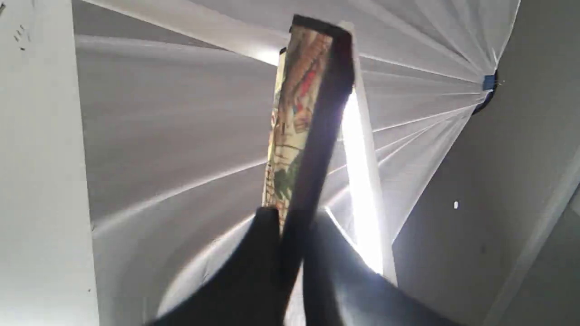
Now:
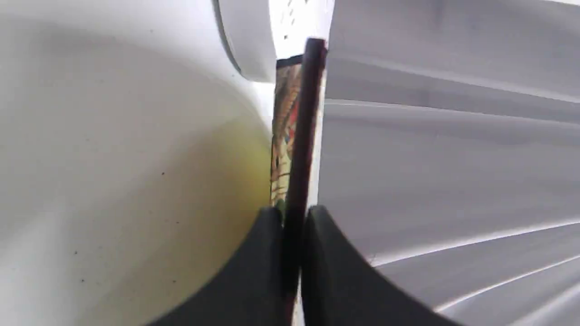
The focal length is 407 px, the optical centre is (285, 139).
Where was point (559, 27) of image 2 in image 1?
out of view
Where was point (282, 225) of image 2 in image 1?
on the gripper
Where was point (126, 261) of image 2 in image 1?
out of view
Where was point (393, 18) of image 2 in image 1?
out of view
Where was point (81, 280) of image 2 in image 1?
out of view
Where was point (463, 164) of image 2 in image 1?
[255, 100]
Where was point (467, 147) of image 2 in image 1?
[258, 86]
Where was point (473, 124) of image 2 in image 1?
[261, 67]
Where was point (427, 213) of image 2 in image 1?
[228, 143]
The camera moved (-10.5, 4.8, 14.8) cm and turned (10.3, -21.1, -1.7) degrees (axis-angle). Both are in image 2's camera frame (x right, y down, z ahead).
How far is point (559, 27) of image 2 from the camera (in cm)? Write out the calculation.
Match in image 1: out of view, so can't triangulate
Estimated depth ≈ 100.5 cm
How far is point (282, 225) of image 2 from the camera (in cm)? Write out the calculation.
Match in image 1: it moves with the camera, so can't triangulate
Estimated depth ≈ 10.4 cm
